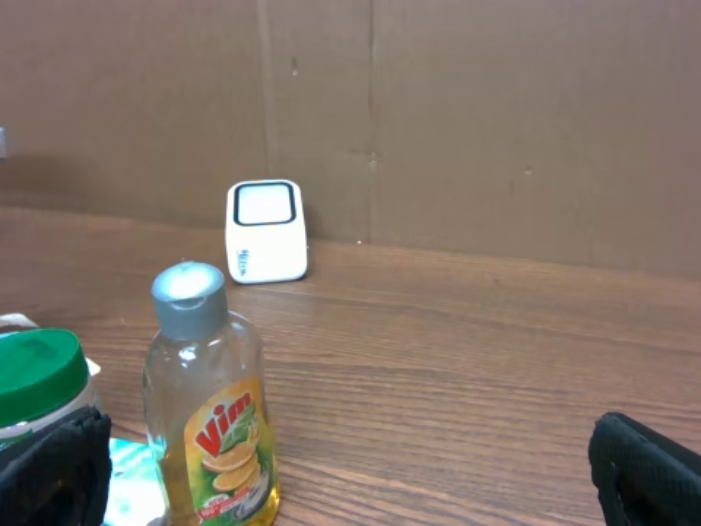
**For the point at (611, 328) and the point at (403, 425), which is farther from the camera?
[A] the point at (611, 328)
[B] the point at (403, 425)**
[A]

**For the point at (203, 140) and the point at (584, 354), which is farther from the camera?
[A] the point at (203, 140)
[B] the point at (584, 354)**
[A]

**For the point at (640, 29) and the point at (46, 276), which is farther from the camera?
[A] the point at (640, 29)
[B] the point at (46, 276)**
[B]

